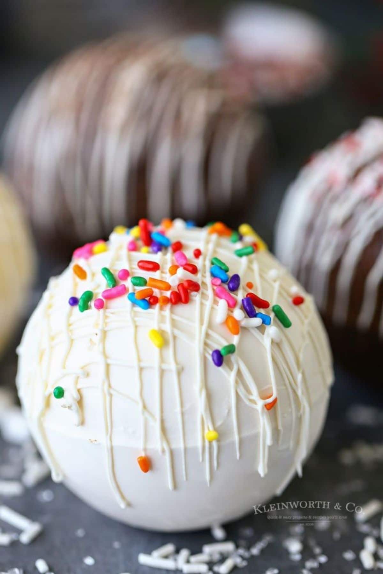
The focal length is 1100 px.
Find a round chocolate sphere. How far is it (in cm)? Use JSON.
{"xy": [176, 375], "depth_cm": 21.7}
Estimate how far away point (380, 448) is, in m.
0.28
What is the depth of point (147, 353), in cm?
21.8
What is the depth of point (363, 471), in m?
0.27
